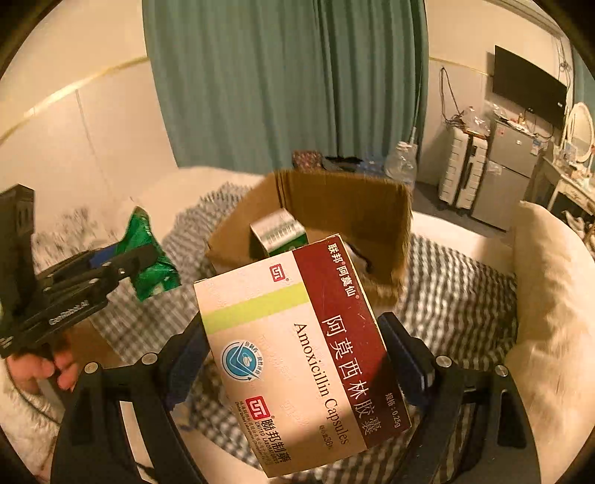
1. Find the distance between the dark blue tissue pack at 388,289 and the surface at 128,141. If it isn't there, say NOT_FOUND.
NOT_FOUND
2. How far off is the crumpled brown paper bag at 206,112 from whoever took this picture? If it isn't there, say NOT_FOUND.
NOT_FOUND
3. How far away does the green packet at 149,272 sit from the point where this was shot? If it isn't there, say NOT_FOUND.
6.3 inches.
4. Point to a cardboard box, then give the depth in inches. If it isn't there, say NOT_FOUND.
353,209, 16.8 inches
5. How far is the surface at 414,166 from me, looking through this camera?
54.5 inches.
